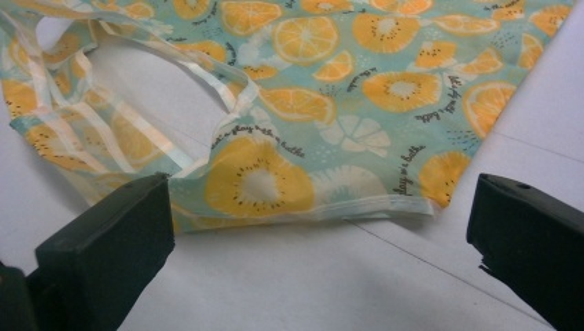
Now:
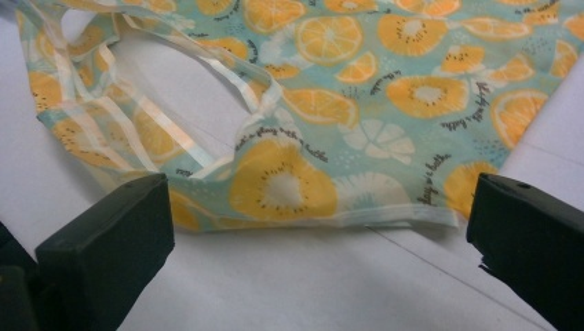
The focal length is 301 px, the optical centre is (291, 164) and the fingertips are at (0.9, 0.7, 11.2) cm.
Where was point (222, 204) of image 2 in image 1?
[199, 203]
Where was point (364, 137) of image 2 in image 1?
[341, 132]
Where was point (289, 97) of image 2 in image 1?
[267, 96]
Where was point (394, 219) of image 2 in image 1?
[371, 211]
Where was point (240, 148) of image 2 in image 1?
[215, 146]
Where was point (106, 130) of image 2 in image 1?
[82, 135]
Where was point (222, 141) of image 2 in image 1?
[201, 142]
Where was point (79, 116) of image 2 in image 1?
[53, 122]
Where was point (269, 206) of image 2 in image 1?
[246, 202]
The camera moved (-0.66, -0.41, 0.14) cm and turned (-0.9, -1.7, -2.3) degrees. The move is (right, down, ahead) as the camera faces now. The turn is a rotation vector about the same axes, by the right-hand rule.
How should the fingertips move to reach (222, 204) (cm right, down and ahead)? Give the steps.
In image 1: (199, 203)
Lens distortion: small
Without the rotation = (199, 203) rotated by (0.9, 1.7, 2.3) degrees = (207, 194)
Shift in x = 207 - 222 = -15 px
Pixels from centre = 207 - 291 = -84 px
Depth = (focal length * move right - pixels from centre * move ahead) / shift = (301 * (-0.66) - (-84) * 0.14) / (-15) = (-198.66 - (-11.76)) / (-15) = -186.9 / (-15) = 12.5 cm
Right of the camera = (x - centre x) * depth / focal length = (222 - 291) * 12.5 / 301 = -2.9 cm
Down from the camera = (y - centre y) * depth / focal length = (204 - 164) * 12.5 / 301 = 1.7 cm
From the fingertips = (right, down, depth) - fingertips = (-2.9, 1.7, 12.5) - (0.9, 0.7, 11.2) = (-3.8, 1.0, 1.3) cm
Is that point where the fingertips would close? maybe
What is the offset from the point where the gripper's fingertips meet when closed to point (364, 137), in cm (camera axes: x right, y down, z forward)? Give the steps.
In image 1: (341, 132)
Lens distortion: small
Without the rotation = (341, 132) rotated by (0.9, 1.7, 2.3) degrees = (352, 129)
Shift in x = 352 - 364 = -12 px
Pixels from centre = 352 - 291 = 61 px
Depth = (focal length * move right - pixels from centre * move ahead) / shift = (301 * (-0.66) - 61 * 0.14) / (-12) = (-198.66 - 8.54) / (-12) = -207.2 / (-12) = 17.3 cm
Right of the camera = (x - centre x) * depth / focal length = (364 - 291) * 17.3 / 301 = 4.2 cm
Down from the camera = (y - centre y) * depth / focal length = (137 - 164) * 17.3 / 301 = -1.6 cm
From the fingertips = (right, down, depth) - fingertips = (4.2, -1.6, 17.3) - (0.9, 0.7, 11.2) = (3.3, -2.3, 6.1) cm
Is that point where the fingertips would close? no
